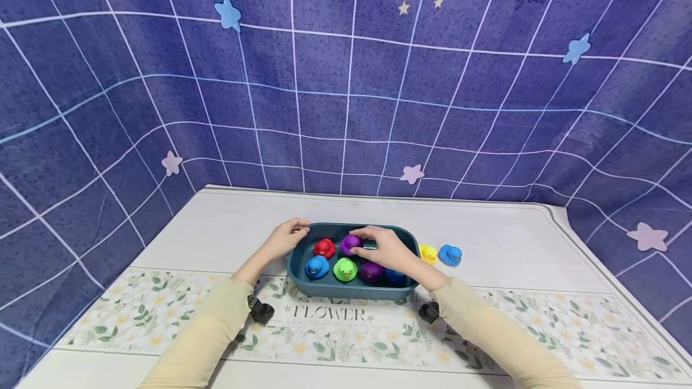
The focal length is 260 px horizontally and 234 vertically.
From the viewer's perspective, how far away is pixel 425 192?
0.72 meters

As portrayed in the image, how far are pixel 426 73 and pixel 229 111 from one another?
1.383 feet

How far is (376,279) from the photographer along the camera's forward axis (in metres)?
0.50

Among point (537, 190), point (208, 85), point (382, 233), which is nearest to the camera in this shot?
point (382, 233)

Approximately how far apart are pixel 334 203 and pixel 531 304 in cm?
48.2

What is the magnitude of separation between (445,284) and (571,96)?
51.2cm

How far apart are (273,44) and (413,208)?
0.51m

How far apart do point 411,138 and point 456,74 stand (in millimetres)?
170

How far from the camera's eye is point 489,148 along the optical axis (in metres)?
0.59

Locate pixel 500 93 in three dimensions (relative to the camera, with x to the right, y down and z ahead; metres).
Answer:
(0.289, -0.219, 0.501)

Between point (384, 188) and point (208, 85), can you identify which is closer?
point (208, 85)

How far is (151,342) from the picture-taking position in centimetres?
40.1

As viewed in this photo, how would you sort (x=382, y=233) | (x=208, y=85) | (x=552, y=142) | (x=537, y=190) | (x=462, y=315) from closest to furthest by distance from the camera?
(x=462, y=315) → (x=382, y=233) → (x=208, y=85) → (x=552, y=142) → (x=537, y=190)

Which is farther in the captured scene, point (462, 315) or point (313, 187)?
point (313, 187)

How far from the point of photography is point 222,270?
1.698 ft

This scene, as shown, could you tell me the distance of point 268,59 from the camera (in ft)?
1.57

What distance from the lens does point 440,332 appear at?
1.416 ft

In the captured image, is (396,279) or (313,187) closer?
(396,279)

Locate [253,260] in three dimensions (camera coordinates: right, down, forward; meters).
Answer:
(-0.166, 0.124, 0.433)

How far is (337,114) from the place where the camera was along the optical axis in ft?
1.80

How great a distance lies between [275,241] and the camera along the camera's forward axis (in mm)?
470

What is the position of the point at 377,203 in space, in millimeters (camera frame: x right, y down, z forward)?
(68, 29, 706)

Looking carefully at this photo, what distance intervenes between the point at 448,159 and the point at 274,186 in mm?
467
